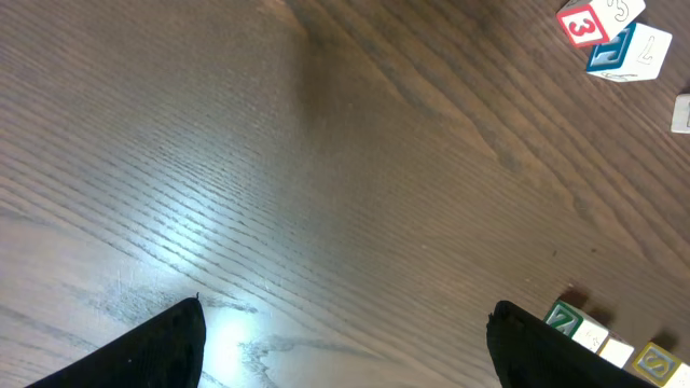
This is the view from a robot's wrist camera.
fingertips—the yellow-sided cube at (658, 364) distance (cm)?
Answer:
I'd put it at 39.1 centimeters.
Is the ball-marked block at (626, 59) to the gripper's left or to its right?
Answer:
It's right for the ball-marked block at (626, 59).
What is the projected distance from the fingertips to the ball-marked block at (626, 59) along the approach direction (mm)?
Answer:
178 millimeters or so.
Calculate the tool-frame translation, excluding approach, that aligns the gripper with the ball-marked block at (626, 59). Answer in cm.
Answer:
The gripper should go 18.8 centimeters to the right and 5.2 centimeters up.
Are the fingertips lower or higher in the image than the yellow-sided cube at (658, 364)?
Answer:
The fingertips are higher in the image.
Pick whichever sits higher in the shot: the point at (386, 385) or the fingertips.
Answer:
The fingertips are higher in the shot.
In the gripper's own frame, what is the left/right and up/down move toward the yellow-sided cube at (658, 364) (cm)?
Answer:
The in-plane displacement from the gripper axis to the yellow-sided cube at (658, 364) amounts to 29.1 centimeters to the right and 21.3 centimeters down.
